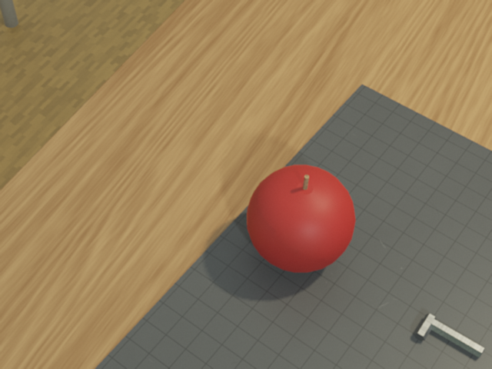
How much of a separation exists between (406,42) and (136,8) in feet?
3.693

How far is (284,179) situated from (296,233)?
0.032m

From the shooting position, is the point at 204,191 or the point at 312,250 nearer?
the point at 312,250

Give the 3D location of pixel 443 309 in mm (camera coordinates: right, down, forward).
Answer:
(114, 72, 444)

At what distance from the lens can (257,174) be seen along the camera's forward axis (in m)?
0.503

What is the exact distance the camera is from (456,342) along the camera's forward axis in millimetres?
427

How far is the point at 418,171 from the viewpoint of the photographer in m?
0.507

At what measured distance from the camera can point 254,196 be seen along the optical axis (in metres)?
0.437

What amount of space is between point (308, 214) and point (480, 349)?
0.397 ft

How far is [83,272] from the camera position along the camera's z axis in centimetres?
45.3

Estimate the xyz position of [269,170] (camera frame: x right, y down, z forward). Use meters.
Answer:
(0.015, -0.009, 0.505)

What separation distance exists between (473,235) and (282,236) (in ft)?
0.442

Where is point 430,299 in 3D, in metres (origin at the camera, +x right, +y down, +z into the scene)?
(0.107, 0.067, 0.447)

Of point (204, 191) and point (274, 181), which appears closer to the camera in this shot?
point (274, 181)

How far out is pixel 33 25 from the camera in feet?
5.185

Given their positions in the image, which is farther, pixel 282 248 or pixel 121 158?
pixel 121 158

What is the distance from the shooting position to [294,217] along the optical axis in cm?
41.5

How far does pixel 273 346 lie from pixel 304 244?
6.1cm

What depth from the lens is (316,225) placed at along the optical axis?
16.33 inches

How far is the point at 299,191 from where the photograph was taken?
0.421 metres

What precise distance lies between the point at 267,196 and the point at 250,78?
157 millimetres
